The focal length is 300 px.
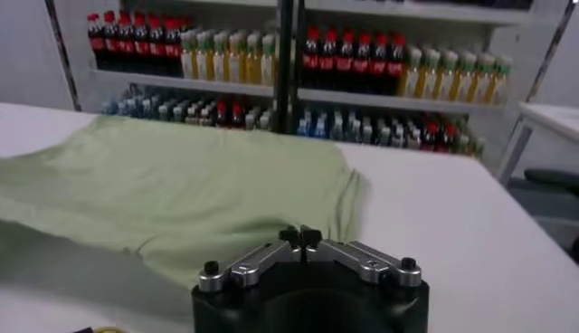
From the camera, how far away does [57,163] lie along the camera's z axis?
0.492 m

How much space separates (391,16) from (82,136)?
139.4 centimetres

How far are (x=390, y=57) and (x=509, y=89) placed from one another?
514 millimetres

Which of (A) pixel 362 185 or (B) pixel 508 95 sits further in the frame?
(B) pixel 508 95

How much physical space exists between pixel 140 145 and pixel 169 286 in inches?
13.92

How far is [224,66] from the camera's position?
4.376 feet

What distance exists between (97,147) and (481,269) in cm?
63.6

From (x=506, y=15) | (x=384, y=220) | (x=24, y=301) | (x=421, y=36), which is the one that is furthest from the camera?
(x=421, y=36)

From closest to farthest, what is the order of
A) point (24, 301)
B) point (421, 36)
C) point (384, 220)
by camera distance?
point (24, 301) < point (384, 220) < point (421, 36)

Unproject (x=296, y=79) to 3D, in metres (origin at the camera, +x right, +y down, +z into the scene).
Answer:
(0.015, -0.392, 1.294)

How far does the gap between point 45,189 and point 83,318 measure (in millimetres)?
259

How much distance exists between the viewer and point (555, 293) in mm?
328

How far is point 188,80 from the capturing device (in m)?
1.341

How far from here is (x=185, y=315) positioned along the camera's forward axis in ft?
0.905

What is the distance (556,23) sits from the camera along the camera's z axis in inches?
41.04

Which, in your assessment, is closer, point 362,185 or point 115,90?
point 362,185

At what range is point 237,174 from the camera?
1.652 feet

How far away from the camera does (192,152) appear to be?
1.830 feet

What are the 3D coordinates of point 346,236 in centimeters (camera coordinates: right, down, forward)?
(6.9, 8.5, 38.4)

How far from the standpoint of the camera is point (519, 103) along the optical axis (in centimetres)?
109.2

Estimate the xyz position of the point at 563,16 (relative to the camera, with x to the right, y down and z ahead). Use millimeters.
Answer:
(924, -523, 1022)

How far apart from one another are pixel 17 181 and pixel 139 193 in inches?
7.38
